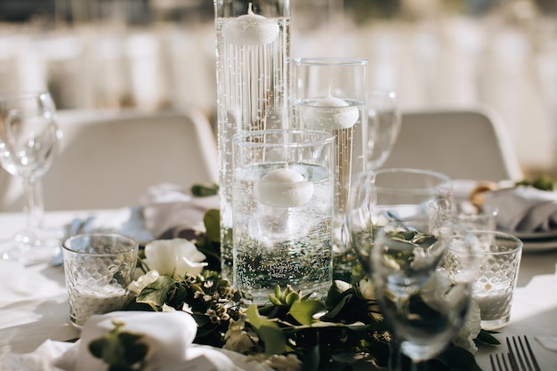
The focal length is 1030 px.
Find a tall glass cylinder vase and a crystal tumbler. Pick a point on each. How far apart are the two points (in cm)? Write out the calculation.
Tall glass cylinder vase: pixel (345, 122), depth ≈ 108.5 cm
Crystal tumbler: pixel (496, 276), depth ≈ 103.7 cm
Gap across the image ≈ 21.6 cm
Depth gap = 108.5 − 103.7 = 4.8 cm
Straight-line distance = √(gap across the image² + depth gap²) = √(21.6² + 4.8²) = 22.1 cm
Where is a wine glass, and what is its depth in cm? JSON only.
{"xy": [381, 125], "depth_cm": 137.0}
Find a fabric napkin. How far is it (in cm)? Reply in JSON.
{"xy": [174, 210], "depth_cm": 128.4}
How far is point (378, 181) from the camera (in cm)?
105.3
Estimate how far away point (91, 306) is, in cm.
102.6
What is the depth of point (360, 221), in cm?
97.3
